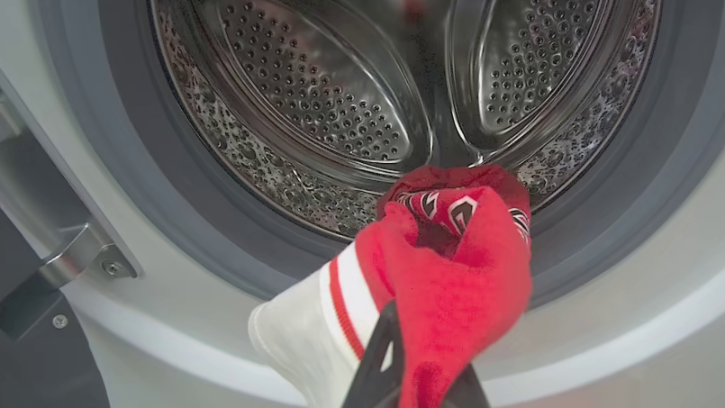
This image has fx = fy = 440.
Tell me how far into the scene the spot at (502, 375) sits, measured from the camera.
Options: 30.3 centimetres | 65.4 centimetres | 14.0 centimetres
30.3 centimetres
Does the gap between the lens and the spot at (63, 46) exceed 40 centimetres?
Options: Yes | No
No
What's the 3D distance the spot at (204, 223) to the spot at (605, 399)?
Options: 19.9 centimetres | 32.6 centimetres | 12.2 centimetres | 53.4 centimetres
32.6 centimetres
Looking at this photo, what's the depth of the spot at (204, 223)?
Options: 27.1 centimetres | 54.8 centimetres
27.1 centimetres
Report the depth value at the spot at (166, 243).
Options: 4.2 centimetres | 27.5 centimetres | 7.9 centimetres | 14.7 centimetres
27.5 centimetres
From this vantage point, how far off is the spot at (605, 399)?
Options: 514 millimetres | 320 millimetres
320 millimetres
